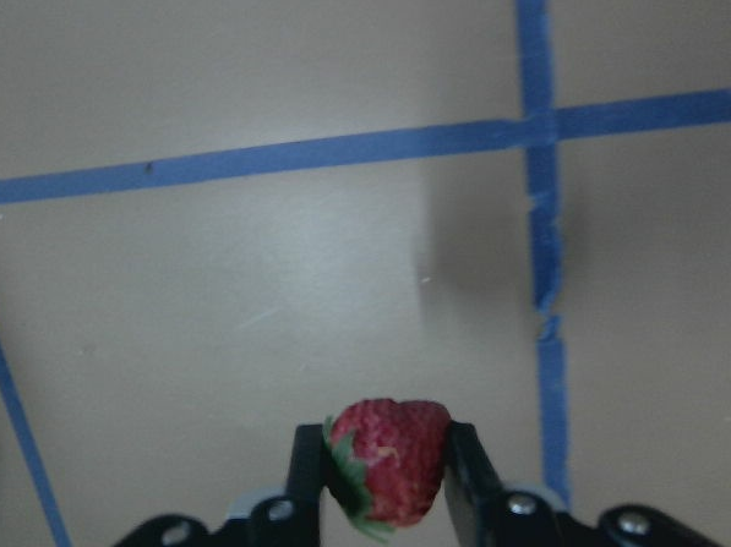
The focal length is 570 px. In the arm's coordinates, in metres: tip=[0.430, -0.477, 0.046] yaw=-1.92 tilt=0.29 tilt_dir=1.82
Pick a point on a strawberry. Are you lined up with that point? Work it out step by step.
Strawberry: at (386, 443)
Where the gripper would land: (384, 459)
Error right in the picture ≈ 0.004 m
Error up in the picture ≈ 0.016 m
Picture right, in the arm's axes = (cos(yaw), sin(yaw)) = (cos(-1.92), sin(-1.92)) = (-0.342, -0.940)
Picture up, in the arm's axes = (-sin(yaw), cos(yaw)) = (0.940, -0.342)
Move = error right × picture right + error up × picture up = 0.004 × (-0.342, -0.940) + 0.016 × (0.940, -0.342) = (0.014, -0.009) m
New position = tip + move = (0.430, -0.477) + (0.014, -0.009) = (0.444, -0.486) m
Length of the move = √(0.014² + (-0.009)²) = 0.017 m
Lined up (within 0.02 m)? 0.017 < 0.02, so yes
